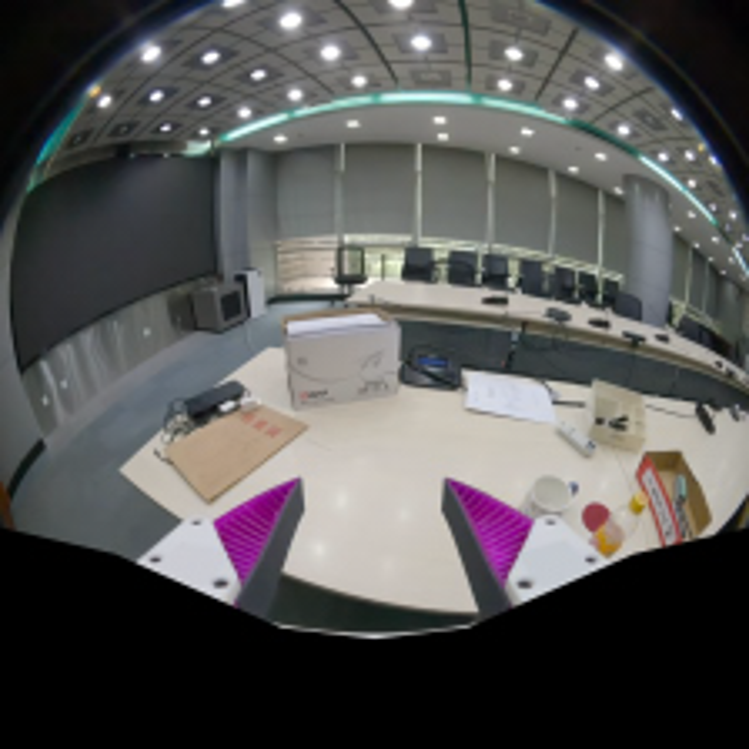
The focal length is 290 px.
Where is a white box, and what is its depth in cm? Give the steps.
Pixel: (342, 356)
Edges: (288, 362), (397, 348)
Span in pixels = √((397 − 288)² + (362 − 348)²) = 110 px
Physical span ≈ 30.7 cm
Depth = focal length × physical span ÷ span in pixels = 290 × 30.7 ÷ 110 = 80.9 cm
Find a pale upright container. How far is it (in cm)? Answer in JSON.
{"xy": [613, 416], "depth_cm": 64.3}
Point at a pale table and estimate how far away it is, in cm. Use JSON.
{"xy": [369, 469], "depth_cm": 62.0}
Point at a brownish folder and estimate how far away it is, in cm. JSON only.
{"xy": [232, 446], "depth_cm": 65.7}
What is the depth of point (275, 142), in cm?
343.9
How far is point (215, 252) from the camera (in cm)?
378.4
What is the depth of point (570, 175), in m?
3.644
